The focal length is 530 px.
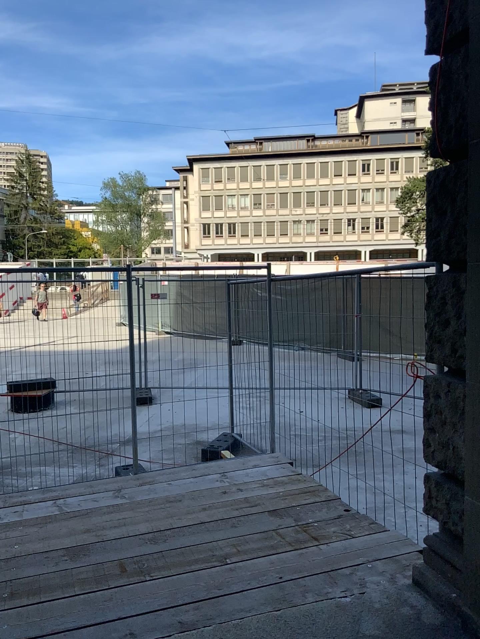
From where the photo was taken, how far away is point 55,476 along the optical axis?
4289 millimetres

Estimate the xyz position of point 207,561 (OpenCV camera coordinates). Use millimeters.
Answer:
(-179, 1423, 3031)

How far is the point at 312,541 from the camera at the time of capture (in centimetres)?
326

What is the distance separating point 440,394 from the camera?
2594mm

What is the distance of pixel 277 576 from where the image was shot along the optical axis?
9.41 ft

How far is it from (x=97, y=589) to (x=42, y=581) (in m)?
0.33

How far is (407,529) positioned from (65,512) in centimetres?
263

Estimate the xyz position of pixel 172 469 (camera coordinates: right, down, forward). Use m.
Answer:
(-0.58, 1.37, 4.64)

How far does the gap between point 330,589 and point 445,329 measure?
1.46 m

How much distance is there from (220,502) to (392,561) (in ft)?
4.30

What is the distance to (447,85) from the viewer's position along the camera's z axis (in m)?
2.51

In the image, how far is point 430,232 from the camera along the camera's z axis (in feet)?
8.65

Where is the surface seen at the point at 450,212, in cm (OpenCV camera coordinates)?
(99, -47, 251)

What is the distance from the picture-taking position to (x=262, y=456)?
4973 millimetres

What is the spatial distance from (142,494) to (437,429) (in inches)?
92.1

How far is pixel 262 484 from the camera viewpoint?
416 cm

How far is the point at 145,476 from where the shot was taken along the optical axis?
14.4ft
